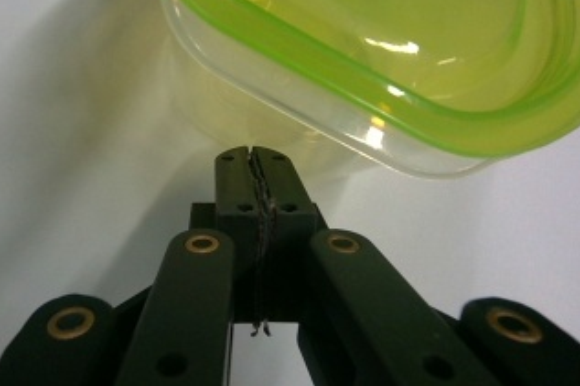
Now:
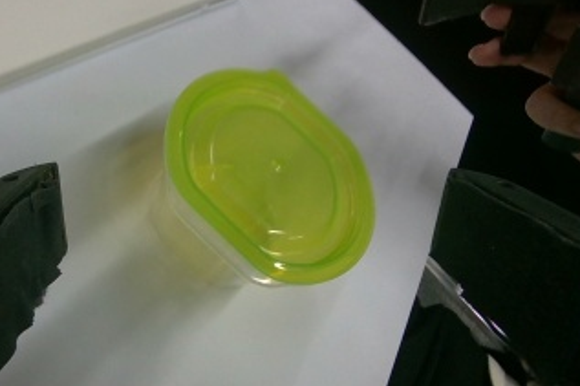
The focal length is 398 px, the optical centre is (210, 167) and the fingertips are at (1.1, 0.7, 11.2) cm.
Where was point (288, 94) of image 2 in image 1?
out of view
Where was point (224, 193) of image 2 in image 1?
[288, 1]
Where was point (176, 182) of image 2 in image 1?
out of view
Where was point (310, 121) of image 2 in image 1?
out of view
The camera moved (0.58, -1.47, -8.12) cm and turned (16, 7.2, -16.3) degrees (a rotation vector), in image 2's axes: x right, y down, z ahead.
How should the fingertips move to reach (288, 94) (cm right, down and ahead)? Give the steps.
Match in image 1: out of view, so can't triangulate
Depth by eye ≈ 19.8 cm
Right of the camera = (x - centre x) * depth / focal length = (288 - 210) * 19.8 / 398 = 3.9 cm
Down from the camera = (y - centre y) * depth / focal length = (94 - 167) * 19.8 / 398 = -3.6 cm
Offset = (right, down, depth) - fingertips = (3.9, -3.6, 19.8) - (1.1, 0.7, 11.2) = (2.8, -4.3, 8.6) cm
Would closing now pinch that exact spot? no
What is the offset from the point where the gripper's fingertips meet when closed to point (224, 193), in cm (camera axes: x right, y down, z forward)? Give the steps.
Match in image 1: (288, 1)
Lens distortion: small
Corrected for the turn = (288, 1) rotated by (-16, -7.2, 16.3) degrees = (259, 140)
Parallax in y = 140 - 193 = -53 px
Pixels from centre = 140 - 167 = -27 px
Depth = (focal length * move down - pixels from centre * move ahead) / parallax = (398 * (-1.47) - (-27) * (-8.12)) / (-53) = (-585.06 - 219.24) / (-53) = -804.3 / (-53) = 15.2 cm
Right of the camera = (x - centre x) * depth / focal length = (224 - 210) * 15.2 / 398 = 0.5 cm
Down from the camera = (y - centre y) * depth / focal length = (193 - 167) * 15.2 / 398 = 1.0 cm
Offset = (right, down, depth) - fingertips = (0.5, 1.0, 15.2) - (1.1, 0.7, 11.2) = (-0.6, 0.3, 4.0) cm
Would closing now pinch that exact spot? no
